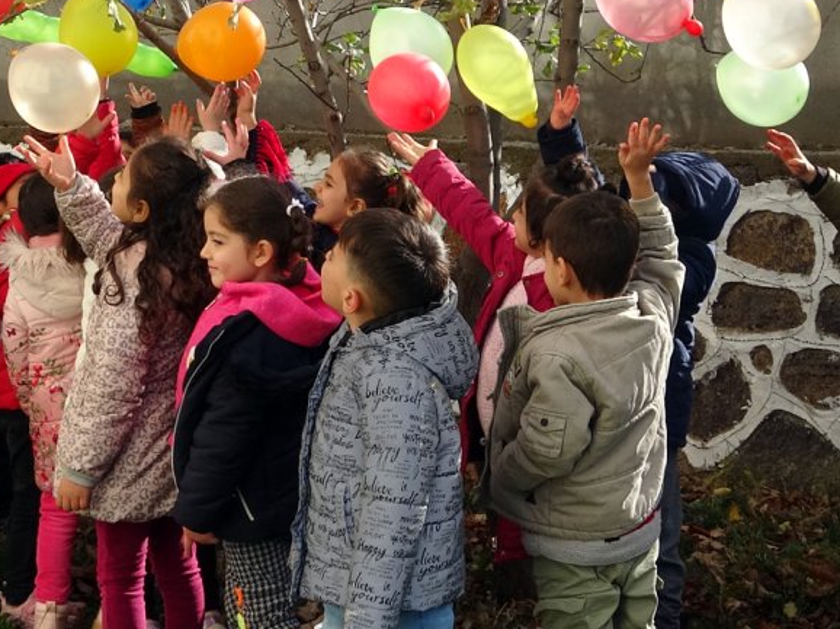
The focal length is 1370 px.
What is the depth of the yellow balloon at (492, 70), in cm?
327.3
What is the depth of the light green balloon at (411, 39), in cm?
334.6
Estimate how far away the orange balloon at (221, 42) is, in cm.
336.7
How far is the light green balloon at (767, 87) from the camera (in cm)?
343.4
